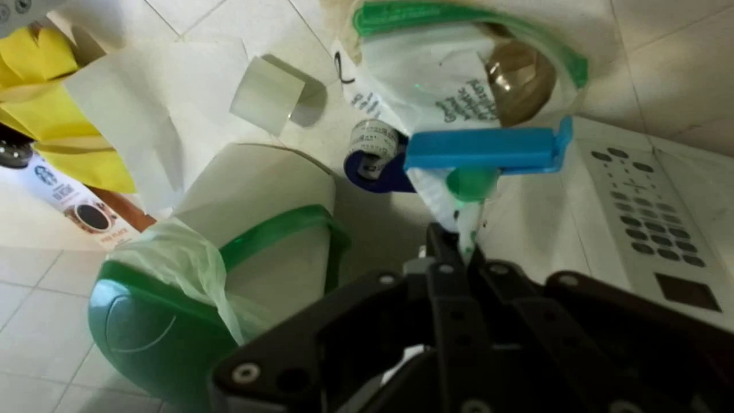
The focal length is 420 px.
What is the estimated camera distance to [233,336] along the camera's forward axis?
0.29m

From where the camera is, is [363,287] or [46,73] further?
[46,73]

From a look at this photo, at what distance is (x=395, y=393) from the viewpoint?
8.3cm

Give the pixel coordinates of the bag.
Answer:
(424, 86)

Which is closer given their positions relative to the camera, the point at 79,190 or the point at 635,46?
the point at 635,46

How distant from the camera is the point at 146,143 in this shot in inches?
16.99

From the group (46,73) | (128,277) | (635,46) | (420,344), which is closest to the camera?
(420,344)

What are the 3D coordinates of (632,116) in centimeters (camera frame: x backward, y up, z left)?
(-39.8, 8.7, -24.9)

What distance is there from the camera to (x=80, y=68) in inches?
15.26

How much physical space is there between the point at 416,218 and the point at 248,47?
0.899 ft

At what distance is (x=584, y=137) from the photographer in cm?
35.6

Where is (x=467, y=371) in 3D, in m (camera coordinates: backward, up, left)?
(-0.077, -0.030, -0.018)

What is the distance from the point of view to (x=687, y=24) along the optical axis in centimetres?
33.5

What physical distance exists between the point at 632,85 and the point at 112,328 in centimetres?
48.5

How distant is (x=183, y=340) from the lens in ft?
1.05

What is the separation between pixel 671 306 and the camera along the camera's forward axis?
0.810 feet

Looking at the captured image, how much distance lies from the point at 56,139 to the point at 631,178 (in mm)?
546

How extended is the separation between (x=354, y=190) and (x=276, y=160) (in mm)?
106
